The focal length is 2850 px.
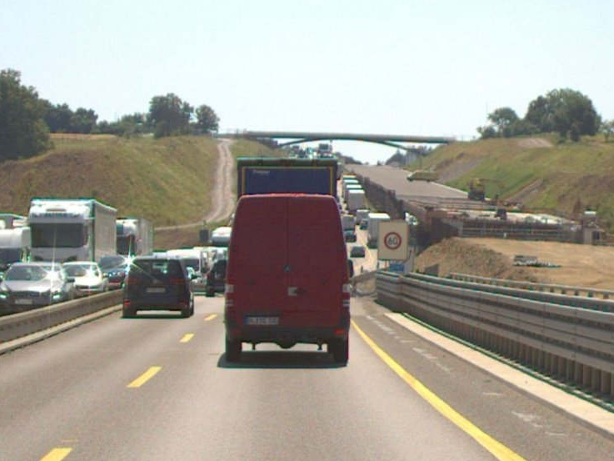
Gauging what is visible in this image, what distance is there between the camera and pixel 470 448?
964 inches

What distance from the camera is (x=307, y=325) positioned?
4347 centimetres

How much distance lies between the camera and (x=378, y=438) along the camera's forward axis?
25714 millimetres

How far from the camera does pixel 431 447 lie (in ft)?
79.9

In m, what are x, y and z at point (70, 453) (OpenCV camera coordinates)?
(-1.92, 1.80, 23.22)

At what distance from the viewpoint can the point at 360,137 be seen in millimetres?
72768

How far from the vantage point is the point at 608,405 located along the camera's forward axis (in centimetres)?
3012

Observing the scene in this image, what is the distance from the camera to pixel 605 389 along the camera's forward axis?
33.9 metres

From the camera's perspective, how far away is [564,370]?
1527 inches

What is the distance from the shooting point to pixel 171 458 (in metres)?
22.4
